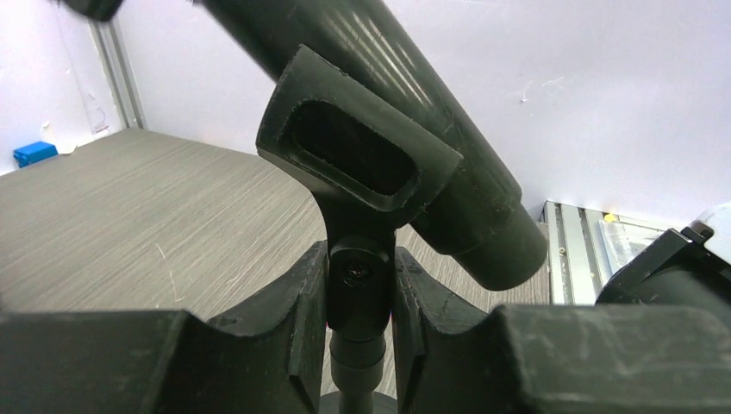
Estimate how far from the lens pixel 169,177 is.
523 mm.
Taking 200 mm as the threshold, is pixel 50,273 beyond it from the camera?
Yes.
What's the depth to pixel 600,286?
375 mm.
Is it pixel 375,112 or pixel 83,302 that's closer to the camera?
Pixel 375,112.
